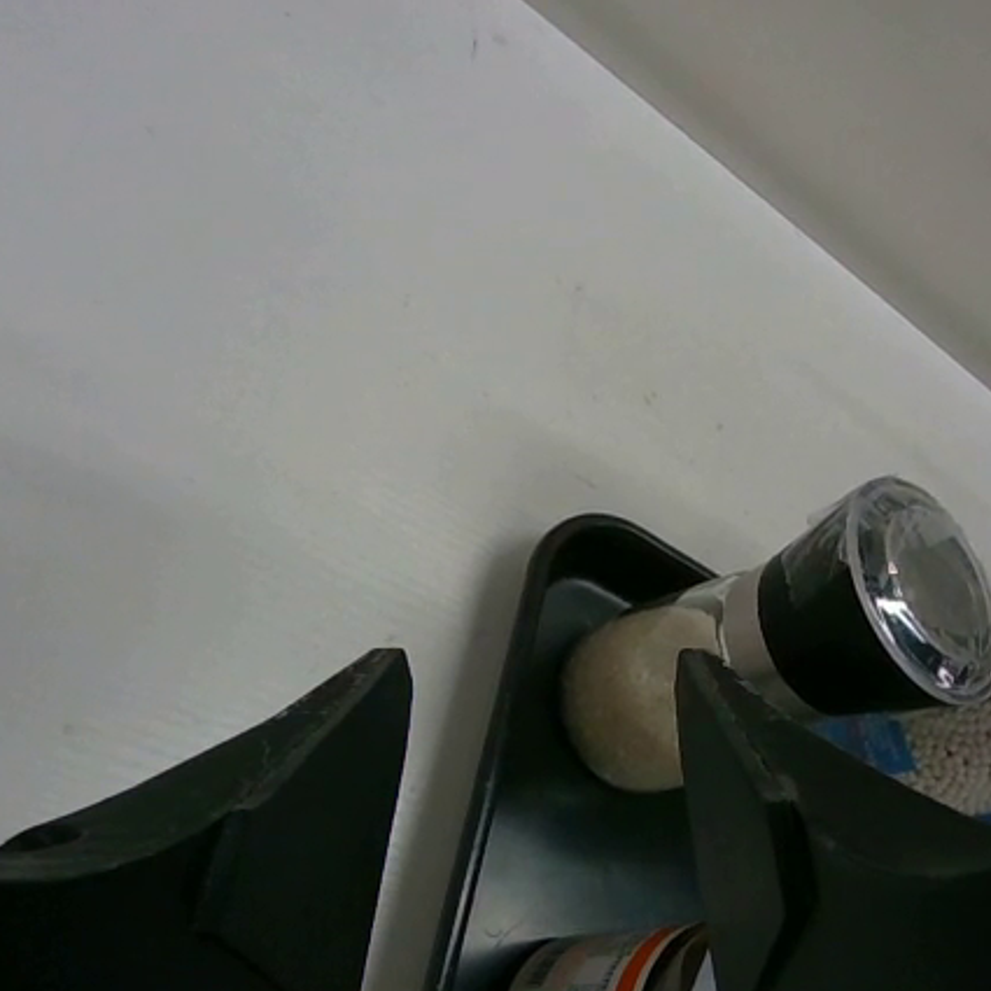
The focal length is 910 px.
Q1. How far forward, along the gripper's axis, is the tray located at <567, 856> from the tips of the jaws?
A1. 3.3 centimeters.

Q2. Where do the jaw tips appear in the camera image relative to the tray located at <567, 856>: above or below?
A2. Above.

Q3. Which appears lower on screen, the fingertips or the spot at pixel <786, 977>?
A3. The spot at pixel <786, 977>.

